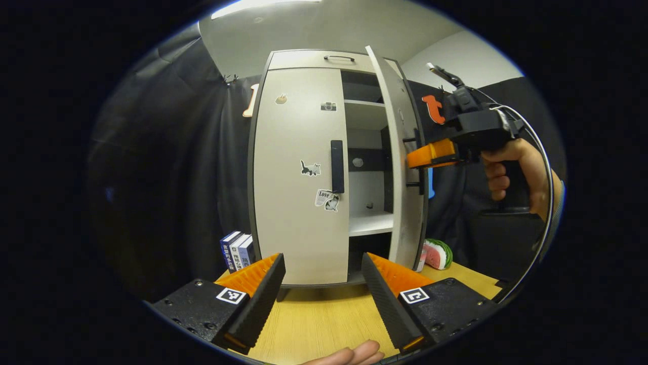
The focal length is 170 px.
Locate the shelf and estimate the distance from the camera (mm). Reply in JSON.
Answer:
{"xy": [371, 223], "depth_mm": 512}

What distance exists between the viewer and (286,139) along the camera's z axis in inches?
15.58

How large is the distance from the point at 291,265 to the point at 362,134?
66.6cm

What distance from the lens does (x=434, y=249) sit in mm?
561

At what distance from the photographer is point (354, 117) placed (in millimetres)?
552

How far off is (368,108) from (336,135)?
19.1 centimetres

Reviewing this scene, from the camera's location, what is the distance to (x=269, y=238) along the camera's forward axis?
15.61 inches

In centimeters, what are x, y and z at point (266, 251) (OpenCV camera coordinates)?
(-16.0, 20.9, 39.5)

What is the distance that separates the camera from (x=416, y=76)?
29.67 inches

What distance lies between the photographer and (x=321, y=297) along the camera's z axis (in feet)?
1.513

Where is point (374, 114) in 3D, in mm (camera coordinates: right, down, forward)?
(183, -288, 514)

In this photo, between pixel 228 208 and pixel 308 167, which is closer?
pixel 308 167

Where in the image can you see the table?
(324, 319)

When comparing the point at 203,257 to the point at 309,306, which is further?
the point at 203,257

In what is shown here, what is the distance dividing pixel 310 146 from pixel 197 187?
713 millimetres

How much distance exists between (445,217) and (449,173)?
1.047 ft

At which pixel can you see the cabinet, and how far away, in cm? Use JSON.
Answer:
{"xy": [298, 167], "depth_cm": 39.9}

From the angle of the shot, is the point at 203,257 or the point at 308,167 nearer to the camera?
the point at 308,167

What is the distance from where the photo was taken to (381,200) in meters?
0.725

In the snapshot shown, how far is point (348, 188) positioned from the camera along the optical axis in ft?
1.339
